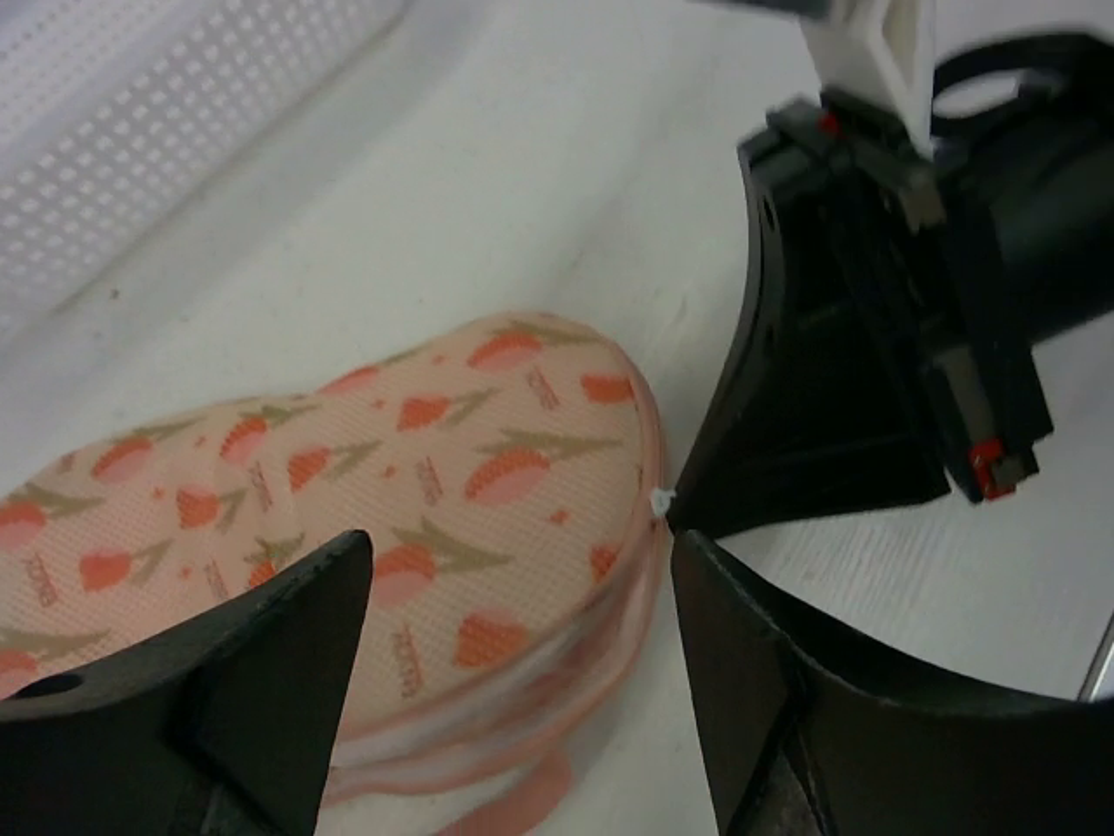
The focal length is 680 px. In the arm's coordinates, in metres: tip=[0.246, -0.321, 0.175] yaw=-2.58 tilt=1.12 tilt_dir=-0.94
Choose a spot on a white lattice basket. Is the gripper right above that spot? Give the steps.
White lattice basket: pixel (129, 96)
Going straight down, the gripper lands at: (572, 560)
Offset right in the image: about -0.189 m
Offset up in the image: about 0.195 m
Image right, in the arm's axes = (cos(yaw), sin(yaw)) = (cos(-2.58), sin(-2.58)) = (-0.846, -0.533)
Image up, in the arm's axes = (-sin(yaw), cos(yaw)) = (0.533, -0.846)
Move = offset right * image right + offset up * image up = -0.189 * (-0.846, -0.533) + 0.195 * (0.533, -0.846) = (0.264, -0.064) m
Target = tip + move = (0.246, -0.321) + (0.264, -0.064) = (0.510, -0.385) m
Length of the move = sqrt(0.264^2 + (-0.064)^2) = 0.272 m
Lined up (within 0.02 m)? 0.272 >= 0.02, so no
